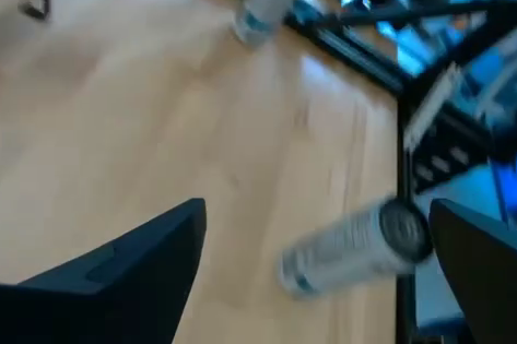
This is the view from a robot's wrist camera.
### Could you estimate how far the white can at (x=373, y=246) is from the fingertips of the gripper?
About 16 cm

